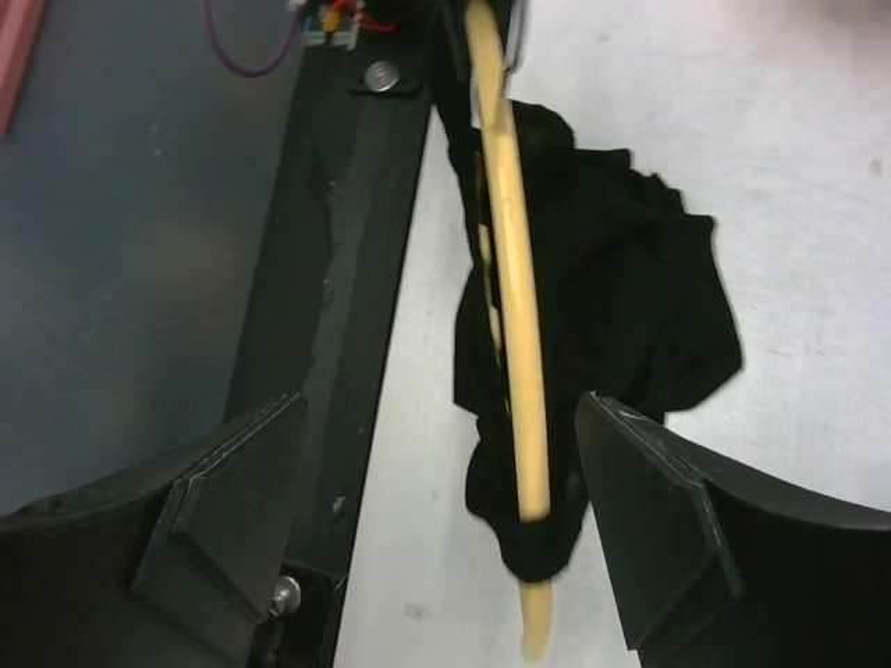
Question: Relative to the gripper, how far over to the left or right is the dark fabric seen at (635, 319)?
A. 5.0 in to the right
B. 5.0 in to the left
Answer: A

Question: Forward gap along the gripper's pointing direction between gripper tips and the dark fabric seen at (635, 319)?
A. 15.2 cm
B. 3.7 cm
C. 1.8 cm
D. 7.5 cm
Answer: A

